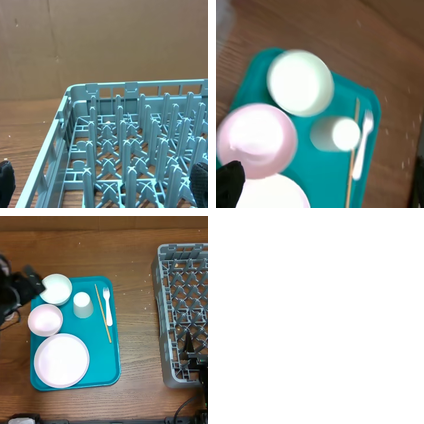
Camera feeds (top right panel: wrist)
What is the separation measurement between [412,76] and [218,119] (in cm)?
48.9

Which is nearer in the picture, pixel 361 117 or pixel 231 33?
pixel 231 33

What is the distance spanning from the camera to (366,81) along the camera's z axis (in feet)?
1.50

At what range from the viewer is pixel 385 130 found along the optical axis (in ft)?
1.52

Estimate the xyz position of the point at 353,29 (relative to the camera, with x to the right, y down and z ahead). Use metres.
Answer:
(0.083, -0.186, 0.463)

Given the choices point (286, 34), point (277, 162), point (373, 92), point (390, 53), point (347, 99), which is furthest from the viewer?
point (390, 53)

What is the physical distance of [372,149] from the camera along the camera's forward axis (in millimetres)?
420

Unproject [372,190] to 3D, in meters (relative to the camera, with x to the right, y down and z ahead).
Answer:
(0.122, 0.200, 0.427)

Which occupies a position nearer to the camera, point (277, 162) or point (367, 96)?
point (277, 162)

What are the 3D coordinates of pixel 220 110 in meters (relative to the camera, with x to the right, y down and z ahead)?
(-0.171, 0.011, 0.333)

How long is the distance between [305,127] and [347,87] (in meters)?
0.13

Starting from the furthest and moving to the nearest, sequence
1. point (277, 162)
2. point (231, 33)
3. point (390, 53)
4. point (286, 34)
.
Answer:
1. point (390, 53)
2. point (286, 34)
3. point (231, 33)
4. point (277, 162)

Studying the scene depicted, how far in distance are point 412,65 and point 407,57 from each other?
1.07 inches

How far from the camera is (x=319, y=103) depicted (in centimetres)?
36.8

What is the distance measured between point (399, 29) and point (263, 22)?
1.197ft

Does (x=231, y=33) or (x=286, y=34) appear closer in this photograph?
(x=231, y=33)

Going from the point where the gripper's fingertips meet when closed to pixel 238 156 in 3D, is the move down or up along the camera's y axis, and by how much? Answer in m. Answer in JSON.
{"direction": "down", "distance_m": 0.054}

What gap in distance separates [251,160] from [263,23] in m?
0.26

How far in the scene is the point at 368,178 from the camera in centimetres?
42.7

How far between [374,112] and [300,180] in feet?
0.74

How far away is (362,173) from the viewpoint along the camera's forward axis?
411mm

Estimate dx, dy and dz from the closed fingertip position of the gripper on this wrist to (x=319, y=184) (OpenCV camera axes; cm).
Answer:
(-0.6, 12.8, 28.5)

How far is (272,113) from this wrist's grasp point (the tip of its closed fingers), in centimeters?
24.9

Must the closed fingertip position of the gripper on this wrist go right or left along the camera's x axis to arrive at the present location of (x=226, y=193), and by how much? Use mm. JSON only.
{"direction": "left", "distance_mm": 45}

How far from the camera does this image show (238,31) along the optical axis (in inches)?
14.21

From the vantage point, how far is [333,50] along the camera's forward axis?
434 mm

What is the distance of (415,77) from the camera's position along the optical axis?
524 mm
